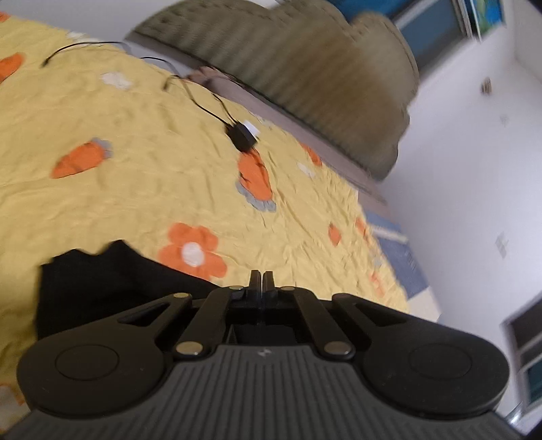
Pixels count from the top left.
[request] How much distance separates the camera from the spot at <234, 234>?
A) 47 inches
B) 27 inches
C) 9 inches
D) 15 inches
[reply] D)
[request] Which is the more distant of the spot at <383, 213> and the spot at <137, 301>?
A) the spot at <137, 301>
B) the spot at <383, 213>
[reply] B)
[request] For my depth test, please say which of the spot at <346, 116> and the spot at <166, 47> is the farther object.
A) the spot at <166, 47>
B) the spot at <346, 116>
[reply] B)
